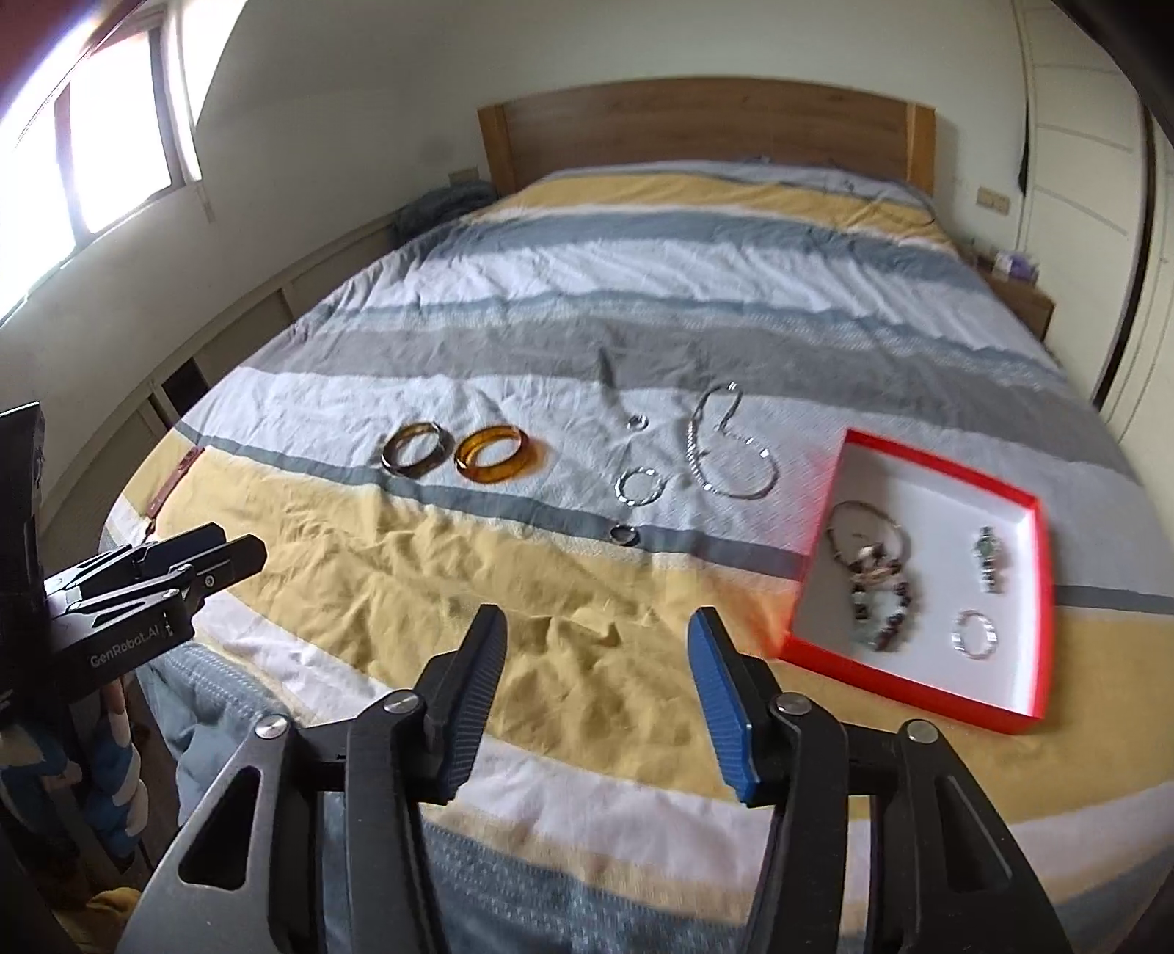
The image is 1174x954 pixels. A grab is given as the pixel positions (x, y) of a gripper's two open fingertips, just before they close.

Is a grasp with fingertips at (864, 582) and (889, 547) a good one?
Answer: No

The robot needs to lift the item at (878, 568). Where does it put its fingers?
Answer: [[866, 538], [885, 591]]

